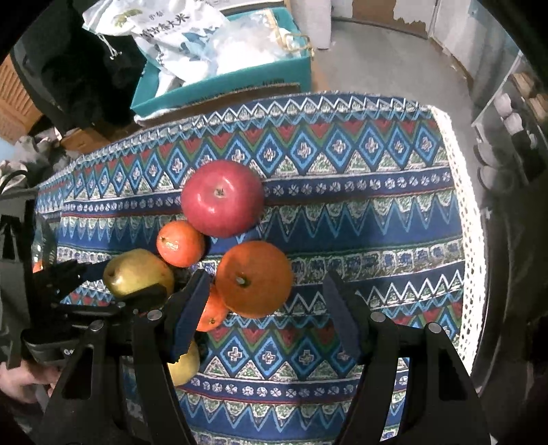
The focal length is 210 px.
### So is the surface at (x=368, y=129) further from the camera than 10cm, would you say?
yes

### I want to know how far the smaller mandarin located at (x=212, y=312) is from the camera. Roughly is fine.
16cm

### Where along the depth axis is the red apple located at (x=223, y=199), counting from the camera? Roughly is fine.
16cm

